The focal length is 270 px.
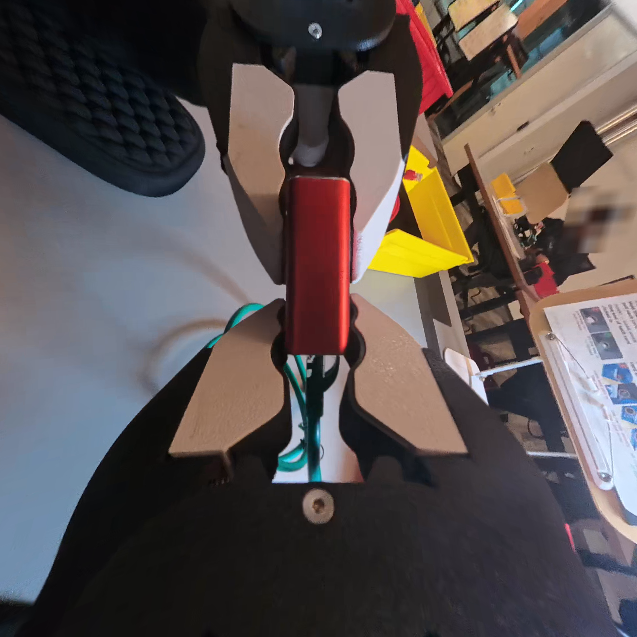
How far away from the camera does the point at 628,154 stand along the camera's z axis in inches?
139.62

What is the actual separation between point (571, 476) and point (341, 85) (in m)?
1.83

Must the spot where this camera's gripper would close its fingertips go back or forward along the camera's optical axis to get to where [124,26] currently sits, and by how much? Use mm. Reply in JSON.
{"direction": "forward", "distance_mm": 40}

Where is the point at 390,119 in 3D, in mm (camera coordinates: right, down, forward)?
(31, -85, 115)

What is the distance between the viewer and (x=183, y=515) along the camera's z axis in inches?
1.89

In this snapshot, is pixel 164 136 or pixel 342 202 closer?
pixel 342 202

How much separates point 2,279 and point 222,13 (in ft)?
0.60

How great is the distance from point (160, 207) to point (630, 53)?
613.6 centimetres

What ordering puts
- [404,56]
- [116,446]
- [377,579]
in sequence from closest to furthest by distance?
1. [377,579]
2. [116,446]
3. [404,56]

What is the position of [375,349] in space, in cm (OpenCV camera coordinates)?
(2.0, 1.1, 9.3)

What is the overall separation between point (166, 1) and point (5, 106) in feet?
0.41

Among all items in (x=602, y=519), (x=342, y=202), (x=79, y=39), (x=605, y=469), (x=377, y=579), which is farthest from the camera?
(x=602, y=519)

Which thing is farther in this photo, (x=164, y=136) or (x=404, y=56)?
(x=164, y=136)

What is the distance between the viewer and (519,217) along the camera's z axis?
199.0cm

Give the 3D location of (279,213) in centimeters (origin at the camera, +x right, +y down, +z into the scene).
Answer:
(-1.5, -4.2, 10.6)

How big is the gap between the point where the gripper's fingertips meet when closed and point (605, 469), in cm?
46.2

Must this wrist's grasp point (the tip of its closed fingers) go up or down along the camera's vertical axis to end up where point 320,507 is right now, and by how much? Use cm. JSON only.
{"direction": "down", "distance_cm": 4.5}

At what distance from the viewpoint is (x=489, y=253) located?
1.71m

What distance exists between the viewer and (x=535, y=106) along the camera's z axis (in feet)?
13.44

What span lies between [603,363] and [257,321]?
52.3cm

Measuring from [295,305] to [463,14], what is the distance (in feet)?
10.89

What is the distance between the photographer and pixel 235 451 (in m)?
0.06

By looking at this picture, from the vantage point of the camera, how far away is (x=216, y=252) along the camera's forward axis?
0.26 meters

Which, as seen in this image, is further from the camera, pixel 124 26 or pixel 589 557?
pixel 589 557

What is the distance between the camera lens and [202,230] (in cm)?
25.5

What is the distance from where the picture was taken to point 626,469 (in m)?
0.34

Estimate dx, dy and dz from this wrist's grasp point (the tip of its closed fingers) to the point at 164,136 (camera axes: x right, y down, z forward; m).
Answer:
(-0.136, -0.154, 0.094)
